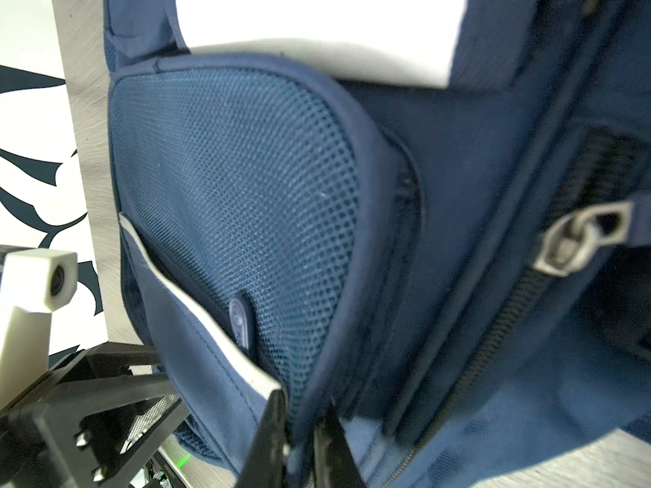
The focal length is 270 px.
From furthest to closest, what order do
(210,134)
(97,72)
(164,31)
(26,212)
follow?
(26,212) > (97,72) > (164,31) > (210,134)

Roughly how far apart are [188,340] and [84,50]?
0.52 m

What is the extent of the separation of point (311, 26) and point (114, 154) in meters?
0.18

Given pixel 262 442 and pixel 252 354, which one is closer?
pixel 262 442

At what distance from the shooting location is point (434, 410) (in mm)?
101

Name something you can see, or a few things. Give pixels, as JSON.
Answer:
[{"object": "mesh side pocket", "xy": [239, 211]}]

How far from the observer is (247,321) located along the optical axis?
0.10 m

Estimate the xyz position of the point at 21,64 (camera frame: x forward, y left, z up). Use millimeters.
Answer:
(432, 528, 294)

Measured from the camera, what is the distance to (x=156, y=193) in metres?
0.14

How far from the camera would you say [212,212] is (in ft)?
0.34

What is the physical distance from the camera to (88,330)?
0.56 m

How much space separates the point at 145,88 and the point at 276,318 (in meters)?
0.12

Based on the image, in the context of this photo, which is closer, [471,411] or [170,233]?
[471,411]

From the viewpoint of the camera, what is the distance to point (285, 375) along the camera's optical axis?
0.09 m

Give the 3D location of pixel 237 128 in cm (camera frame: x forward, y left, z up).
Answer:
(8.2, 2.8, 3.3)

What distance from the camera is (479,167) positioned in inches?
2.62

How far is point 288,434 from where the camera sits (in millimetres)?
72

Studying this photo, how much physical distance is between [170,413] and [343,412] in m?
0.14
